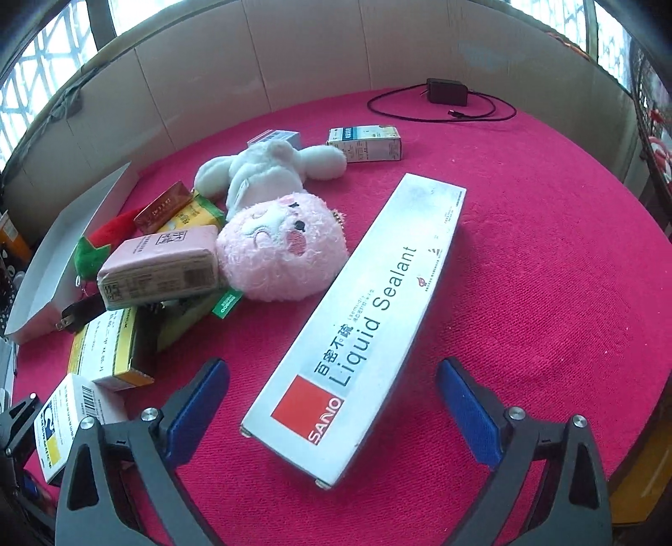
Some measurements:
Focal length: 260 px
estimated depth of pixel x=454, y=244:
16 cm.
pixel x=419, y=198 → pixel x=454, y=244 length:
4 cm.
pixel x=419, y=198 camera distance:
14 cm.
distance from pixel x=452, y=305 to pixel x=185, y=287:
15 cm.
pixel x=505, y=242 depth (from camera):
15 cm.
